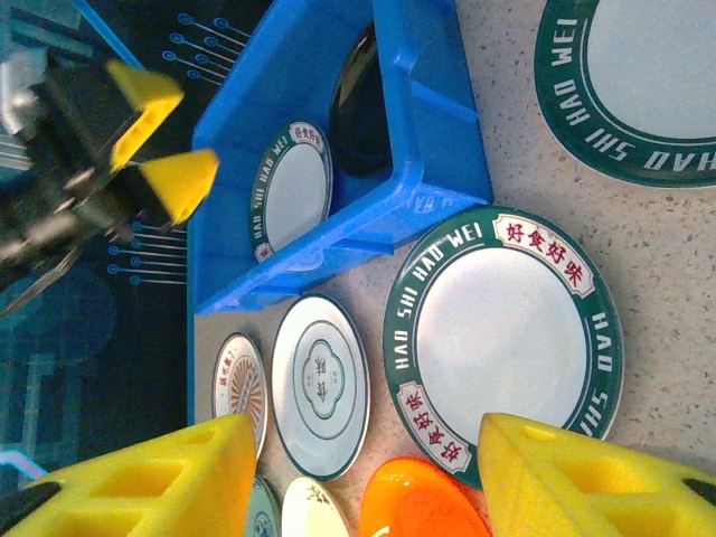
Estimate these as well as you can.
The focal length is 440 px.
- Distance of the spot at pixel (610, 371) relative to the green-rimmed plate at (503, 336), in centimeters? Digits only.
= 7
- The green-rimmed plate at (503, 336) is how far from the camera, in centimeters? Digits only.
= 28
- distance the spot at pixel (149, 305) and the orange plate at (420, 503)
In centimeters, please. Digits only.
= 68
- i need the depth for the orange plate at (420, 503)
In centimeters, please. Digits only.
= 32
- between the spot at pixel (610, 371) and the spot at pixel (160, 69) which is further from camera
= spot at pixel (160, 69)
